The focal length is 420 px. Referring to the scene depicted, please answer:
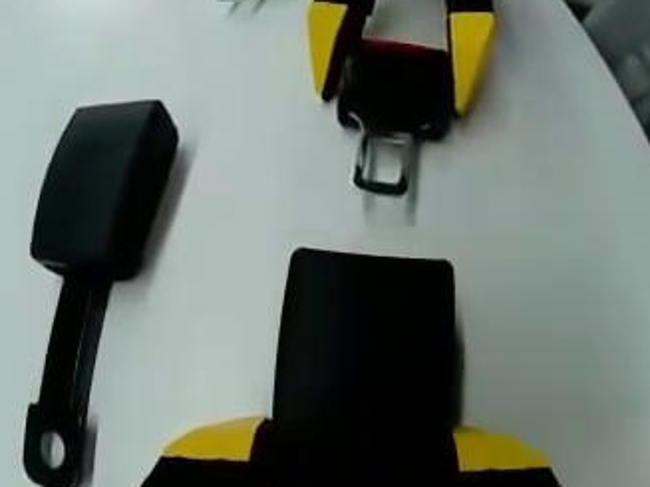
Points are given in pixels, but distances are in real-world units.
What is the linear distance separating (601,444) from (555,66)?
0.210 m

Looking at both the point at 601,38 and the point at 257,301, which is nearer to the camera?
the point at 257,301

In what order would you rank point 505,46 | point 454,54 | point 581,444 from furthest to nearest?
point 505,46
point 454,54
point 581,444

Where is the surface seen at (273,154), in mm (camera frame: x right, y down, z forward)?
(-23, -39, 181)

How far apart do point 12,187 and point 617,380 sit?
0.296 meters

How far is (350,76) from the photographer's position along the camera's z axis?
0.175m

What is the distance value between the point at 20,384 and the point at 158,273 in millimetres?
79

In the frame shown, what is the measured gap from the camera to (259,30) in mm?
232

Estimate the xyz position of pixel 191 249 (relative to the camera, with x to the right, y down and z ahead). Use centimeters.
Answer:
(-5.2, 0.3, 15.9)

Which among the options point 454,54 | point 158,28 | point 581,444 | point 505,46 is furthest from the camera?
point 158,28

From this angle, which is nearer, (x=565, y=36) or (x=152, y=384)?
(x=152, y=384)

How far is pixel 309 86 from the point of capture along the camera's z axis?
20.3 cm

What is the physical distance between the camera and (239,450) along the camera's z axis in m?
0.090

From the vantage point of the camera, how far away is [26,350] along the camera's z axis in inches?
5.46

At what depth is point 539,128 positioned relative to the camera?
0.609ft

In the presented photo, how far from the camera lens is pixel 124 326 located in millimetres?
144

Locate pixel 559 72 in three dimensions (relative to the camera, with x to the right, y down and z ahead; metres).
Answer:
(0.140, -0.102, 0.209)

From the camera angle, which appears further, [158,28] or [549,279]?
[158,28]

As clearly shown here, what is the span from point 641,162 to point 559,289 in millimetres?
102

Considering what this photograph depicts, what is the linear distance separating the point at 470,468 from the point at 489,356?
5.8 centimetres

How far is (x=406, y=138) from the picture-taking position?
6.86 inches

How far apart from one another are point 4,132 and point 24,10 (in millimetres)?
221

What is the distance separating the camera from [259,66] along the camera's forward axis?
21.3 centimetres
